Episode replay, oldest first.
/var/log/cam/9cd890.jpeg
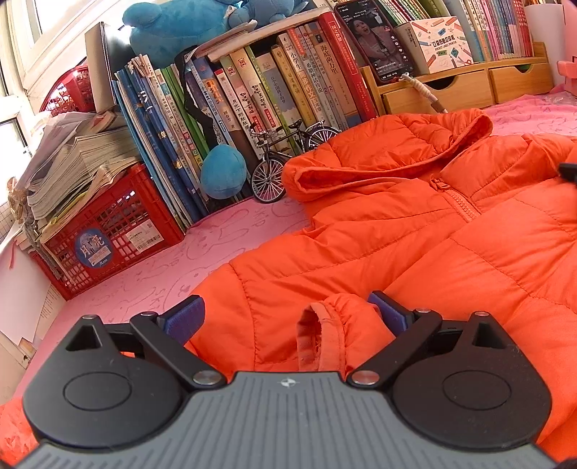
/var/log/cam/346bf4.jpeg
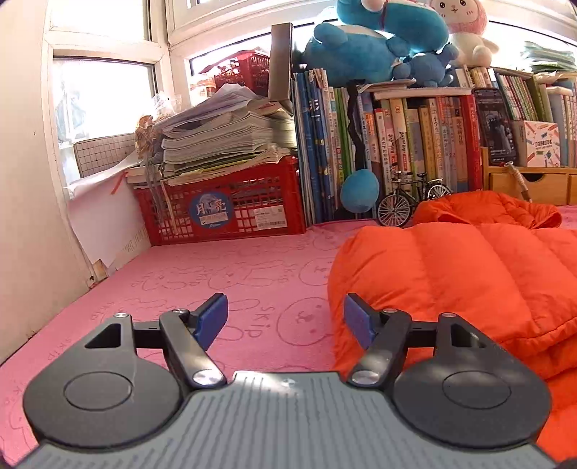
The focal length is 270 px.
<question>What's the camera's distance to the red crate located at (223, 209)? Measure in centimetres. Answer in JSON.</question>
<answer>{"estimate_cm": 51.3}</answer>
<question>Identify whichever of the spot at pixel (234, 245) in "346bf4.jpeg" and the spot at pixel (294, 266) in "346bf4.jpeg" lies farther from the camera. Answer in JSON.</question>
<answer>{"estimate": "spot at pixel (234, 245) in \"346bf4.jpeg\""}</answer>
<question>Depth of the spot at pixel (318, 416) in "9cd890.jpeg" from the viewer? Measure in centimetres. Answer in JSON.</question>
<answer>{"estimate_cm": 4.6}</answer>
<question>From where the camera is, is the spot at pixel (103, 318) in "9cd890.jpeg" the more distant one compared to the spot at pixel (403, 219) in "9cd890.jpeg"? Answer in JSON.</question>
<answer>{"estimate": true}</answer>
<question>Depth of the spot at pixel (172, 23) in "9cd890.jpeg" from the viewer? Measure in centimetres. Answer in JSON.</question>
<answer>{"estimate_cm": 27.7}</answer>
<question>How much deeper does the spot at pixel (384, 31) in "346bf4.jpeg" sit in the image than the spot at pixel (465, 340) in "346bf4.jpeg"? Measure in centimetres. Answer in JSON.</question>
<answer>{"estimate_cm": 32.0}</answer>
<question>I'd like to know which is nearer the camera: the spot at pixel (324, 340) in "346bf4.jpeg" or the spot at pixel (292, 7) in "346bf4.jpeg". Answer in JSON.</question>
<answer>{"estimate": "spot at pixel (324, 340) in \"346bf4.jpeg\""}</answer>
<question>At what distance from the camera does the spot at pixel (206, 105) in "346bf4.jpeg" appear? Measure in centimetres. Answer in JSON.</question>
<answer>{"estimate_cm": 40.5}</answer>
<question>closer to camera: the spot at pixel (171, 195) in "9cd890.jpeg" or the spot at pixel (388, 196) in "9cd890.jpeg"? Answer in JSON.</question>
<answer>{"estimate": "spot at pixel (388, 196) in \"9cd890.jpeg\""}</answer>
